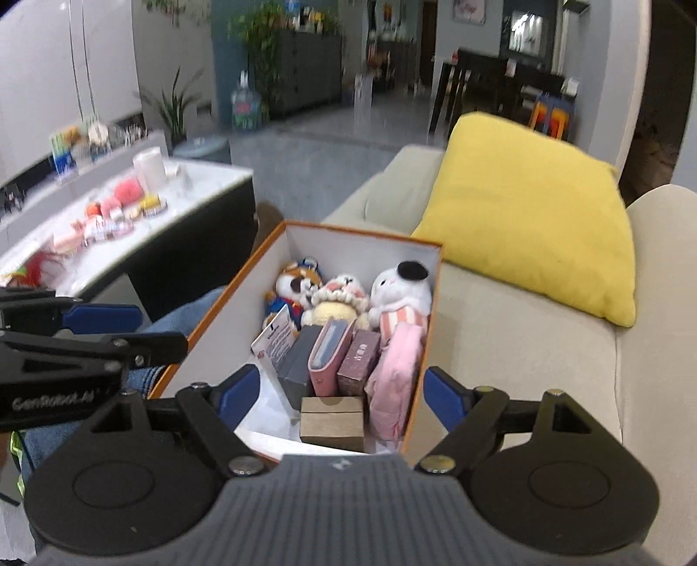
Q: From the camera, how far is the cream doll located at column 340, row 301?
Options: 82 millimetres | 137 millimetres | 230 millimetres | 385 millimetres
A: 385 millimetres
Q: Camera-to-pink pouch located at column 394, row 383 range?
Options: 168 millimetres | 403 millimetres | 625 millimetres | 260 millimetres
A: 260 millimetres
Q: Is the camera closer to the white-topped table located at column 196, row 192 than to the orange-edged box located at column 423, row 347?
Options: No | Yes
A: No
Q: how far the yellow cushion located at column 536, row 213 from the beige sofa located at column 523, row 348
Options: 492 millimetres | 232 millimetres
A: 232 millimetres
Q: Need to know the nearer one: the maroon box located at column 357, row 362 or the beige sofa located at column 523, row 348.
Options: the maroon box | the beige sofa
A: the maroon box
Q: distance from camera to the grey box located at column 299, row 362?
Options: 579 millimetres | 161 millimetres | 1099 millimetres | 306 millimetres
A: 306 millimetres
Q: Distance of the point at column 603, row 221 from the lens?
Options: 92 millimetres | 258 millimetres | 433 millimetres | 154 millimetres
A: 433 millimetres
